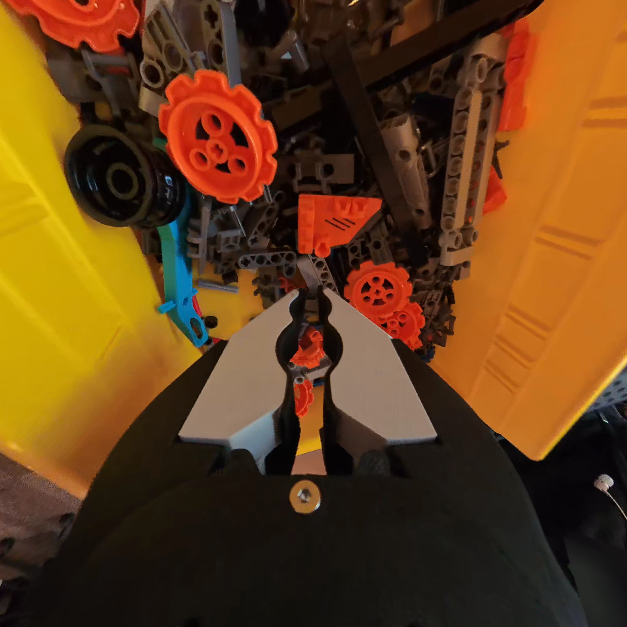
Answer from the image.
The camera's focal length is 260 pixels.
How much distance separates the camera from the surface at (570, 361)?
5.2 inches
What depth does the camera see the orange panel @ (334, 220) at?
5.0 inches
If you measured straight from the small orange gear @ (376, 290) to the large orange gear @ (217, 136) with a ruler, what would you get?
4.4 inches
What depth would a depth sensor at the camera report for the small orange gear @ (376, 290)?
6.4 inches
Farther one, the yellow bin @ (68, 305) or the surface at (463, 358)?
The surface at (463, 358)
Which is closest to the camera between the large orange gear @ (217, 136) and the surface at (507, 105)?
The large orange gear @ (217, 136)
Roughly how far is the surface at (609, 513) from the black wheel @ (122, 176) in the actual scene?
21.6 inches
